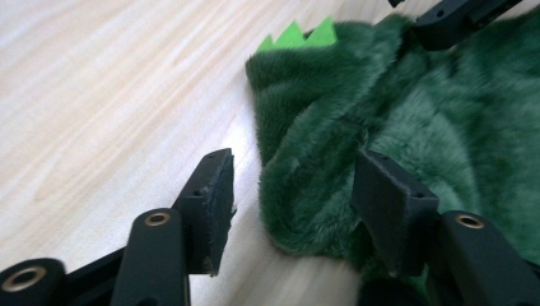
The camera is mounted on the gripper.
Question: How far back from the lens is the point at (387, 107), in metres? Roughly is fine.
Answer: about 0.13 metres

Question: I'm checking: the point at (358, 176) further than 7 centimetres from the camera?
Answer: yep

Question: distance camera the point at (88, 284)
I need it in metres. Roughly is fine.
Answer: about 0.06 metres

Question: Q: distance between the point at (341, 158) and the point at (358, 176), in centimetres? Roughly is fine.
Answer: about 3 centimetres

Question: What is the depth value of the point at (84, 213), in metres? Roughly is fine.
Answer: about 0.13 metres

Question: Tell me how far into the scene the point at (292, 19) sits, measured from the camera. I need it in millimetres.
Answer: about 192 millimetres

